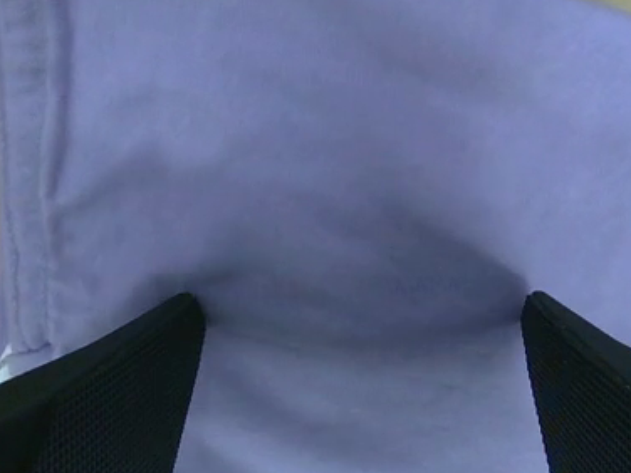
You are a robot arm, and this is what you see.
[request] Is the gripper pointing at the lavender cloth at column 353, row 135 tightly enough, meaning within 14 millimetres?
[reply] No.
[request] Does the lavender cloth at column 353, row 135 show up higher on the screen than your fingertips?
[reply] Yes.
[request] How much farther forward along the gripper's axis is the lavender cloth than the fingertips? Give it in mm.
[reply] Approximately 24 millimetres.
